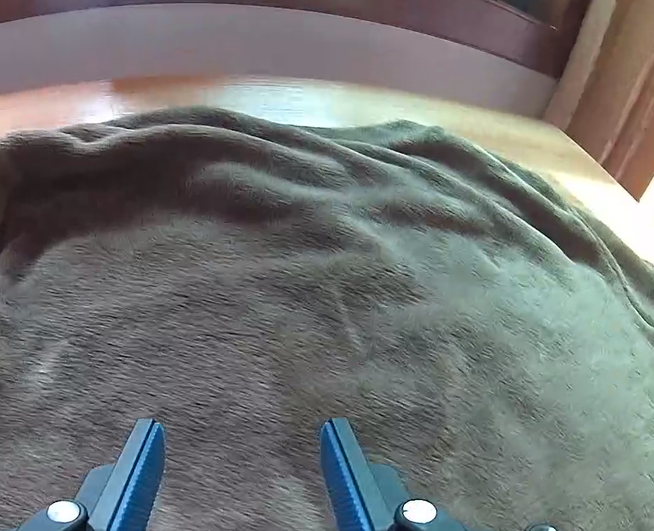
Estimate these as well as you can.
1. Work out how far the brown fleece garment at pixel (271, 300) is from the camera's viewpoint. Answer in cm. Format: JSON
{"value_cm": 18.8}
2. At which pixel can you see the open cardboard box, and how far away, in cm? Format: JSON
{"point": null, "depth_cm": null}
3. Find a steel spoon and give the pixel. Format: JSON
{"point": null}
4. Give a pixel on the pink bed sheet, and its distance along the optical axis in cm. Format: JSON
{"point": null, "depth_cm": null}
